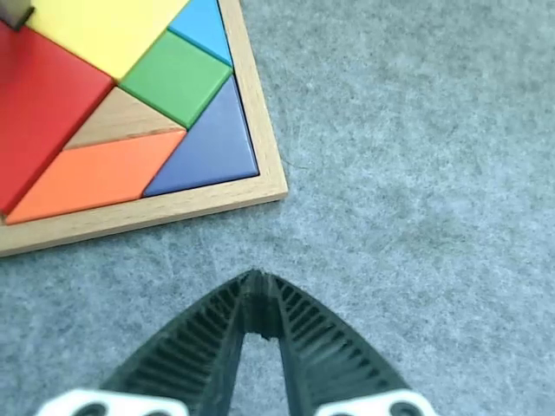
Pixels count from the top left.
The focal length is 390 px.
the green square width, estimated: 3.6 cm
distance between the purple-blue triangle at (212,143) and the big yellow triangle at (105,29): 7.4 cm
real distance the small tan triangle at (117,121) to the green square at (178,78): 3.2 cm
